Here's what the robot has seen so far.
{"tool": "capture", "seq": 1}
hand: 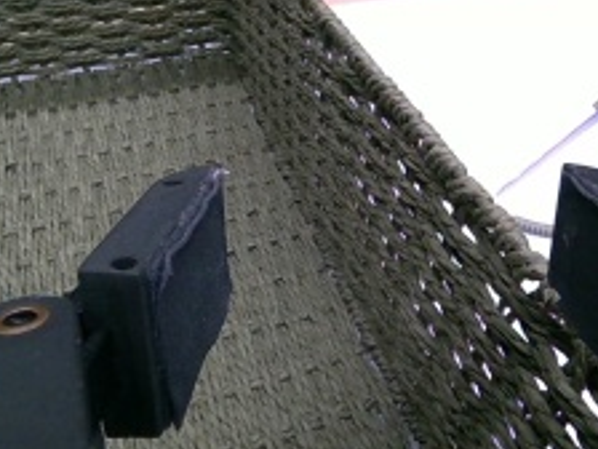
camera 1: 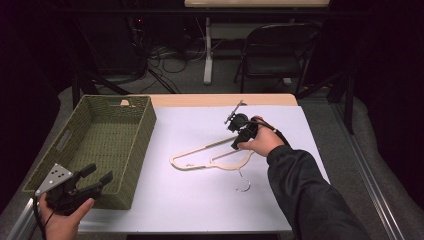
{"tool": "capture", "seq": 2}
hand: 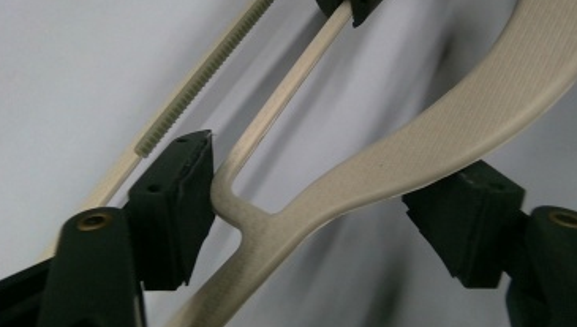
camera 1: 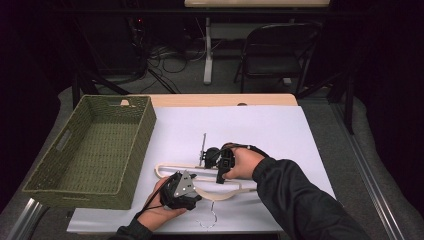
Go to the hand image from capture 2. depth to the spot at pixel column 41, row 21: 243 mm
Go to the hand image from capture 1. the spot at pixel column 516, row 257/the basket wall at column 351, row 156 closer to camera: The spot at pixel column 516, row 257
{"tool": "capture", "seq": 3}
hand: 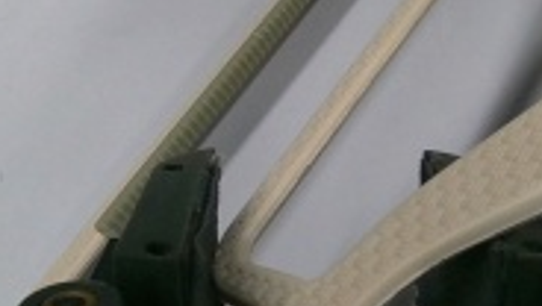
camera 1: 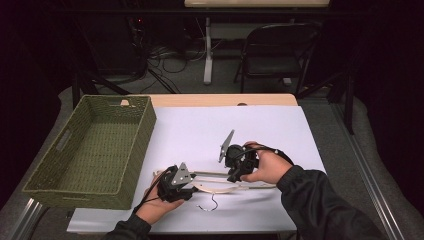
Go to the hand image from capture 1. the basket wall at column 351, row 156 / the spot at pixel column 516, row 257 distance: 105 mm
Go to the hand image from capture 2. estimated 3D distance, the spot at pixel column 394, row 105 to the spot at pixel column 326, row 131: 32 mm
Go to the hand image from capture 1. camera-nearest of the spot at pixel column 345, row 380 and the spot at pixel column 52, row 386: The spot at pixel column 52, row 386
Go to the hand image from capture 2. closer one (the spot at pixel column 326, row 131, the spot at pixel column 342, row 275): The spot at pixel column 342, row 275
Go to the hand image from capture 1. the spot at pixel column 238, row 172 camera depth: 332 mm
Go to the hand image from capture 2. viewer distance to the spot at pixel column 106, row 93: 192 mm
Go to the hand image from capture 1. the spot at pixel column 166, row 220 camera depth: 88 mm
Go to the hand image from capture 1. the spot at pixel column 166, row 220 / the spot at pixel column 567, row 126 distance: 356 mm
